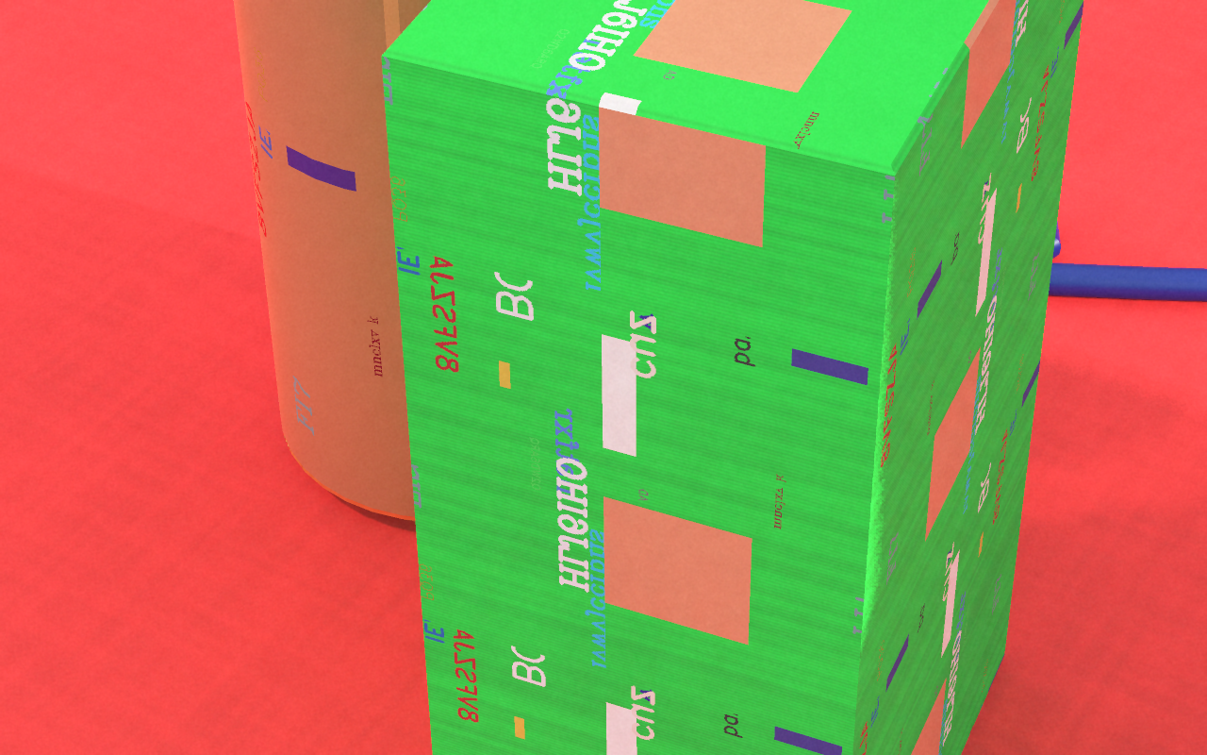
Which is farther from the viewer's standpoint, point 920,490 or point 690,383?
point 920,490

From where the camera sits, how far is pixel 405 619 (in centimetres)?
46.8

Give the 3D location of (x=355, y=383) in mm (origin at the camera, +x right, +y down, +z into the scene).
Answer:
(-43, 1, 465)

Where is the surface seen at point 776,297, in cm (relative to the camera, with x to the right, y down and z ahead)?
(2.0, -0.9, 31.4)

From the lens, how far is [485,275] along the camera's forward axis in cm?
33.0

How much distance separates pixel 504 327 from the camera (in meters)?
0.334

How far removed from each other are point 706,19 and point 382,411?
0.163 m

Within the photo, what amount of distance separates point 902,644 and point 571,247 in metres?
0.084

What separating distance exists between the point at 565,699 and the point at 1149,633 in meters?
0.135

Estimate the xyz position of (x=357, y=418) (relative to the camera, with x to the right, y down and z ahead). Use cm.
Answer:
(-4.3, 0.7, 47.0)

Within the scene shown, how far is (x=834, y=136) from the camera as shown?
30.1 centimetres

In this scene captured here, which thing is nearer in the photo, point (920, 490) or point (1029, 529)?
point (920, 490)

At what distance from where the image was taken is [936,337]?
13.36 inches

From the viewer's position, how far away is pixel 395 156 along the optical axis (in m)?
0.325

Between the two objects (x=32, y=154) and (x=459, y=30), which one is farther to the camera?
(x=32, y=154)

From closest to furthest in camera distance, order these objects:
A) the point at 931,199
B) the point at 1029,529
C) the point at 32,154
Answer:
the point at 931,199, the point at 1029,529, the point at 32,154

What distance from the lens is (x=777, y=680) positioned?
353 millimetres

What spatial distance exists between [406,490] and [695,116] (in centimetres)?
18.6

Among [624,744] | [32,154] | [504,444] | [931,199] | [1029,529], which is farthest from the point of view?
[32,154]

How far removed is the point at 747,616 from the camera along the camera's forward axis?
0.348 metres

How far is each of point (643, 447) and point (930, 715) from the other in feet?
0.298

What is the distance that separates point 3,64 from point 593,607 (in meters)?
0.298

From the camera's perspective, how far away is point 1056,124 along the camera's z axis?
38.0cm
